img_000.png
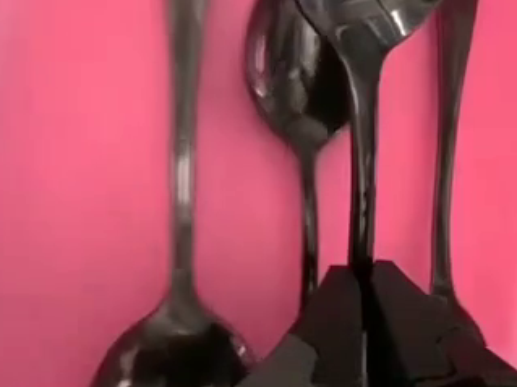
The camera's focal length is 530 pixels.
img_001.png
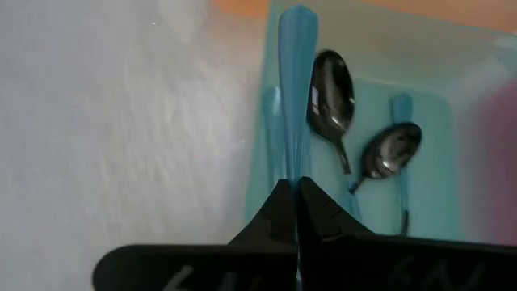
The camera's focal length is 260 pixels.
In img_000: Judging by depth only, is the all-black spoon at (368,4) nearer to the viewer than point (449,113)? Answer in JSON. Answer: {"result": true}
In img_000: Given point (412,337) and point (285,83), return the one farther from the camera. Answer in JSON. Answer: {"result": "point (285,83)"}
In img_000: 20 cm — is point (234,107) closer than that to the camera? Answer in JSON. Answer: {"result": true}
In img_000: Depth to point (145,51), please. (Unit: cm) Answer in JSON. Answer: {"result_cm": 15.3}
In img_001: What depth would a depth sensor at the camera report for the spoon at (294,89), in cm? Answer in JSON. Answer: {"result_cm": 12.0}
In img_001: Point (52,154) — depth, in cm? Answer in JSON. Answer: {"result_cm": 18.1}
